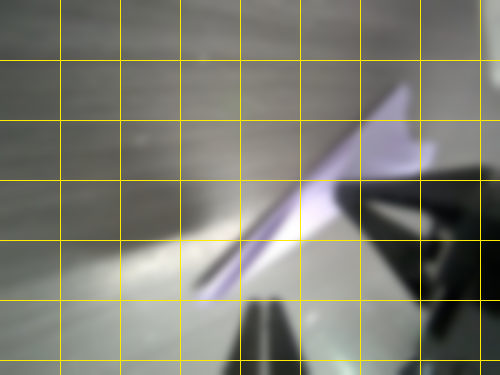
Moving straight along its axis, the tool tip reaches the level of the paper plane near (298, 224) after 6 centimeters.
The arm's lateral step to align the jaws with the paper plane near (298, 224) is 3 centimeters right.
